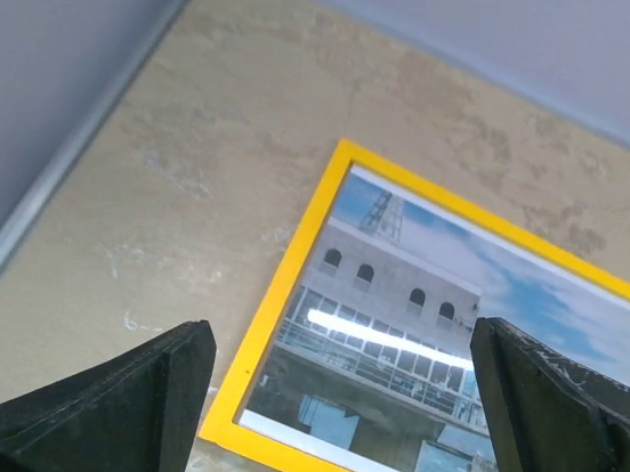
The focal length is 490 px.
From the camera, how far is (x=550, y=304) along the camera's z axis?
1.788 ft

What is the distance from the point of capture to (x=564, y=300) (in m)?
0.551

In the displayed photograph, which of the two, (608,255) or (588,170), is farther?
(588,170)

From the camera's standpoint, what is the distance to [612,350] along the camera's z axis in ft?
1.763

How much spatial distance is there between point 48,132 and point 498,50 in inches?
21.85

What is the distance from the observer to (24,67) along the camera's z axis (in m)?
0.428

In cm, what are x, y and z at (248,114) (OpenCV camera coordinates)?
(-7.3, -13.5, 56.3)

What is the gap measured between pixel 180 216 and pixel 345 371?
21.8cm

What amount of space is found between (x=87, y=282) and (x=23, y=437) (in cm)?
41.1

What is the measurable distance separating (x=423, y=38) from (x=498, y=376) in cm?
64.0

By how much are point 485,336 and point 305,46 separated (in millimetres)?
558

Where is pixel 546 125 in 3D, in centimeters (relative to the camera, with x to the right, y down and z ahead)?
(33.0, -15.7, 66.9)

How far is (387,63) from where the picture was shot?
647 millimetres

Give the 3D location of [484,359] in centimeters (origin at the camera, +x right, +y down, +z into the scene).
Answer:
(5.1, 3.7, 14.2)

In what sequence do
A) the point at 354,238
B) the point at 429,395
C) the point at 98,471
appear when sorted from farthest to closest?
the point at 354,238 → the point at 429,395 → the point at 98,471

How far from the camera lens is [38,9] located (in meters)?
0.419

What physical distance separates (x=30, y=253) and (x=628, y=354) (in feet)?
2.086

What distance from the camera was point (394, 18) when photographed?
669 millimetres

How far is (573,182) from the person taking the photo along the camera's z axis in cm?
63.6

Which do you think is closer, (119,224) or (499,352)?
(499,352)

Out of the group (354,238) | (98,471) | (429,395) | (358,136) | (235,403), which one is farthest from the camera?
(358,136)

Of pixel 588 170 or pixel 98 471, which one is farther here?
pixel 588 170

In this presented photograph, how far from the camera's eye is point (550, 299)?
548 millimetres
